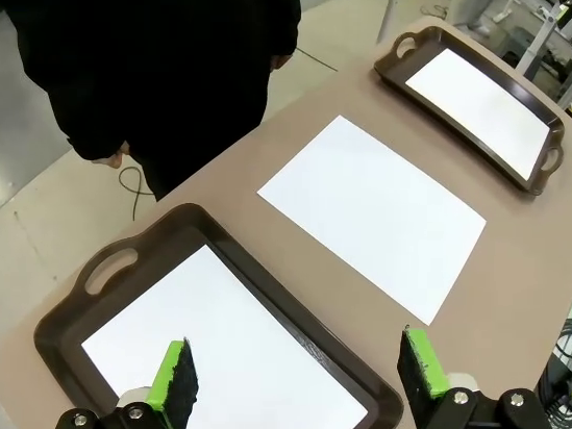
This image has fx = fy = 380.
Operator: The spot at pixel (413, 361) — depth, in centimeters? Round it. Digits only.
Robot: 12
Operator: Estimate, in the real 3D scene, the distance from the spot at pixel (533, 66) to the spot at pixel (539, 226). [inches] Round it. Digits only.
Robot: 71
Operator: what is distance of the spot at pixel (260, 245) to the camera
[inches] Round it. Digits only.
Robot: 20
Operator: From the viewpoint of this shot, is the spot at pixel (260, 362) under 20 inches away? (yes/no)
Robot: yes
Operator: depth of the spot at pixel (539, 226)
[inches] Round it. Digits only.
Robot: 22
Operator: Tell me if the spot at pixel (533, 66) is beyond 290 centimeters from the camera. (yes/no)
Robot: no
